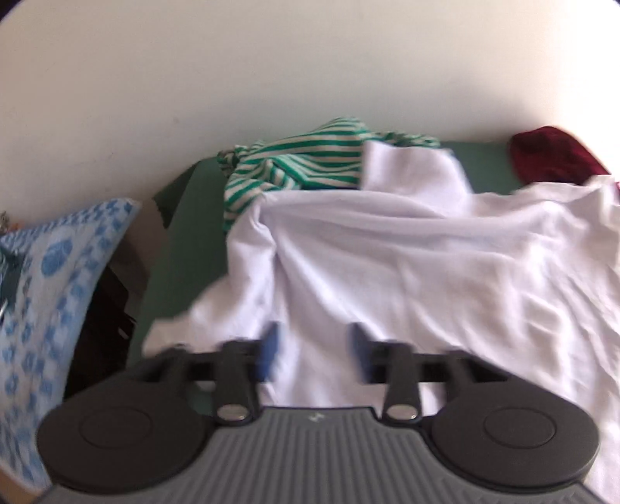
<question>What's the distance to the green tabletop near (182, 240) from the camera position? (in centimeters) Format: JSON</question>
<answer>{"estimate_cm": 30.2}</answer>
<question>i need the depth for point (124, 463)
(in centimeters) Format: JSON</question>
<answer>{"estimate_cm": 3.7}</answer>
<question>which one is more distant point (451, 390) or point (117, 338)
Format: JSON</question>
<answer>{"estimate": "point (117, 338)"}</answer>
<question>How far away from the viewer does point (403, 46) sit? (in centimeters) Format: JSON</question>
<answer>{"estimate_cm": 38.1}</answer>
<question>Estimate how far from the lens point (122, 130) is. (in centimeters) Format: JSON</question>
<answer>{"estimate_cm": 39.2}</answer>
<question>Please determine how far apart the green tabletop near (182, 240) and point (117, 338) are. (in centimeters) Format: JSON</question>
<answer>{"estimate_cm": 33.6}</answer>
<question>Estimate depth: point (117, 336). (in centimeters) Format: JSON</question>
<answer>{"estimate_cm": 45.4}</answer>
